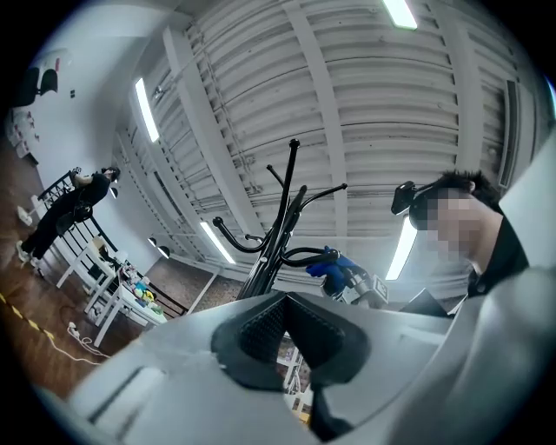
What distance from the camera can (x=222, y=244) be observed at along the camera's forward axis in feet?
8.54

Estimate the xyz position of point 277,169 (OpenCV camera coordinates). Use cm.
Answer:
(-9.0, -85.2, 180.8)

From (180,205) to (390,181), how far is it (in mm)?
4254

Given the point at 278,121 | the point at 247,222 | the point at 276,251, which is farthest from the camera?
the point at 247,222

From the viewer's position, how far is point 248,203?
2.33 meters

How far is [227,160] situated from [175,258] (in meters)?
6.03

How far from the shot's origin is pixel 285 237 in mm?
296

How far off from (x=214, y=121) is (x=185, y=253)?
5487mm

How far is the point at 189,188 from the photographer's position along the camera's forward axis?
2.69 m

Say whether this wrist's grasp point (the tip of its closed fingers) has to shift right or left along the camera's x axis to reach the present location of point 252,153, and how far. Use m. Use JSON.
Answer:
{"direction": "left", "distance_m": 0.475}

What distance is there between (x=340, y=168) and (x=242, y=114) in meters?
1.49

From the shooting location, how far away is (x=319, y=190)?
1.81 m

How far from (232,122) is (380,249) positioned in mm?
3185

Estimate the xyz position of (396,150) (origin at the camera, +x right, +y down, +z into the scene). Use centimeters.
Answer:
(132.2, -90.1, 111.6)

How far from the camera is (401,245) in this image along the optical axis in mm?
1199

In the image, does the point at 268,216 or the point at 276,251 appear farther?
the point at 268,216

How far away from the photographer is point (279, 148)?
63.18 inches

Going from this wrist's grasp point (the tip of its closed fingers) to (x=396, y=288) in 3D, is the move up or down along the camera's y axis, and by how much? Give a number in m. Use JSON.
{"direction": "down", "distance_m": 1.202}

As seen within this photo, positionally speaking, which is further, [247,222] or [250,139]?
[247,222]

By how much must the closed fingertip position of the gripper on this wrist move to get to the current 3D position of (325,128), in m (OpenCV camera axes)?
(0.409, -1.054, 0.988)

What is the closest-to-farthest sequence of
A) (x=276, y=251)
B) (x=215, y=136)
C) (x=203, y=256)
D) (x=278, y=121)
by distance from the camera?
(x=276, y=251) < (x=278, y=121) < (x=215, y=136) < (x=203, y=256)

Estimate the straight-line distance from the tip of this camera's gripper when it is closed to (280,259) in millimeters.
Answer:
147

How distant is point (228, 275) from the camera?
3.79 metres

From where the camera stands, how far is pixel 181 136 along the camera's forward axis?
1867mm

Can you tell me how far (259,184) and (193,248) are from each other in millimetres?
4157

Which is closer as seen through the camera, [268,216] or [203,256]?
[268,216]

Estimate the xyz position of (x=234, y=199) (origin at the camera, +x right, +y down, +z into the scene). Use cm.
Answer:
(-79.7, -45.7, 203.8)
